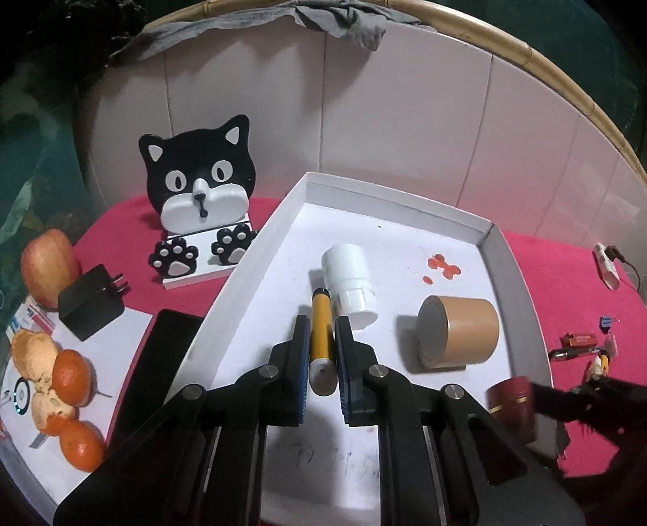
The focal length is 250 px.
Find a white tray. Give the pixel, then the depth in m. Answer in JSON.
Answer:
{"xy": [409, 198], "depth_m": 0.274}

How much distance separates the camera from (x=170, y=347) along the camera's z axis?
0.15m

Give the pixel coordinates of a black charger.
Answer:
(90, 308)

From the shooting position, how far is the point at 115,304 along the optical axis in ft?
0.54

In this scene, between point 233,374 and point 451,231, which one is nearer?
point 233,374

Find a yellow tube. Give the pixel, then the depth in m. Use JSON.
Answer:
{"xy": [321, 342], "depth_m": 0.112}

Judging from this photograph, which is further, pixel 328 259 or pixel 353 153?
pixel 353 153

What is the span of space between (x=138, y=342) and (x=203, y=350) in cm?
8.9

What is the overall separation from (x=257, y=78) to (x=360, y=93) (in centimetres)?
11.5

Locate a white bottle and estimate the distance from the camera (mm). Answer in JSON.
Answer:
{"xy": [351, 283], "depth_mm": 173}

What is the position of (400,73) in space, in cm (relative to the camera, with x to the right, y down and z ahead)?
(8.7, -20.6, 19.9)

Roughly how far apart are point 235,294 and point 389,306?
0.406 ft

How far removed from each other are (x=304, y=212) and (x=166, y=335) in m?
0.20

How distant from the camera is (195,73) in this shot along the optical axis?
199mm

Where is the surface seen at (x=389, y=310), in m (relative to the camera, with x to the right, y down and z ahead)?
(0.058, 0.038, 0.200)

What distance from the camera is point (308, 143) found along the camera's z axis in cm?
26.6

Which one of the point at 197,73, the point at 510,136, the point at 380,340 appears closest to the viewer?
the point at 380,340

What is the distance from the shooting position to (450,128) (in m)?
0.23

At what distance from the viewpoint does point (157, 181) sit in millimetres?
211

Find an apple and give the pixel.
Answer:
(48, 271)

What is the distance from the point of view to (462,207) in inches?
12.00

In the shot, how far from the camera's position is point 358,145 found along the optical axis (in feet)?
0.87

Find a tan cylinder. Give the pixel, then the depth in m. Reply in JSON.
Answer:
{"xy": [459, 330], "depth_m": 0.136}
